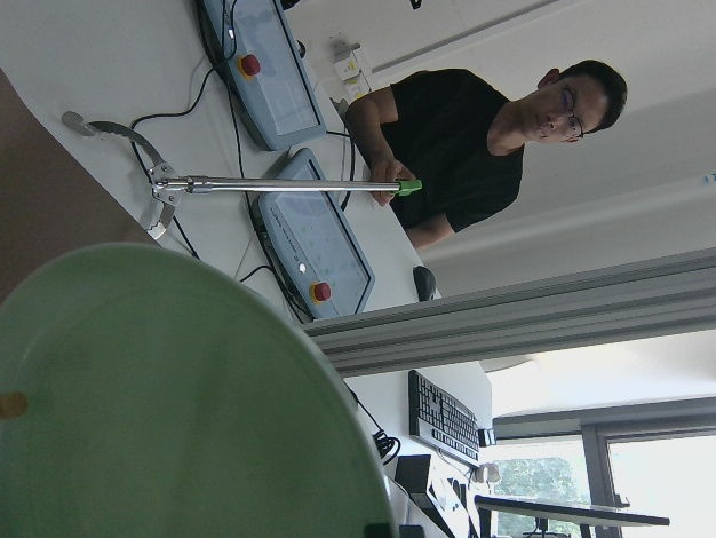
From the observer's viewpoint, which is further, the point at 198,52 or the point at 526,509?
the point at 526,509

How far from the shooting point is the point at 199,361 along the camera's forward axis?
7.28 inches

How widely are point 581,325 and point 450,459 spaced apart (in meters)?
0.975

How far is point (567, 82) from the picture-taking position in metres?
1.325

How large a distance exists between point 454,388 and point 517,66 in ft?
4.707

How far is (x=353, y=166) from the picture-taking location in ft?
3.770

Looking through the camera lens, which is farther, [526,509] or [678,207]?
[678,207]

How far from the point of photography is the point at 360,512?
0.554 ft

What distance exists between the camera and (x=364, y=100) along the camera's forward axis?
1.429 meters

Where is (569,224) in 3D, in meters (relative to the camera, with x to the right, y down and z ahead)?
(1.007, -0.210, 2.538)

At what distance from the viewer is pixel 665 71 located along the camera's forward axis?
2086 mm

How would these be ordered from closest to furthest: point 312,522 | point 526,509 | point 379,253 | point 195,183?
point 312,522
point 195,183
point 526,509
point 379,253

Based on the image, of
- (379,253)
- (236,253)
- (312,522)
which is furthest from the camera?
(379,253)

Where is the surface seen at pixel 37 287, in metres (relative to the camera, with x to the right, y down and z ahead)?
(-0.109, 0.006, 0.179)

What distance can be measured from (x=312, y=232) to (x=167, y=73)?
321 mm

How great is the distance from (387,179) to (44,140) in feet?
2.871

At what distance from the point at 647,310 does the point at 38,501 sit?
39.1 cm

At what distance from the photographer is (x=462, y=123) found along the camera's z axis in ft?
4.915

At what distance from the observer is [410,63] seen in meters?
2.273

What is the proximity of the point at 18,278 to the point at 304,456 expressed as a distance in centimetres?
28.0

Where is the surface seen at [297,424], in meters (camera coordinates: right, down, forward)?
(-0.020, 0.052, 0.177)

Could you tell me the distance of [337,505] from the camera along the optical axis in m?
0.172
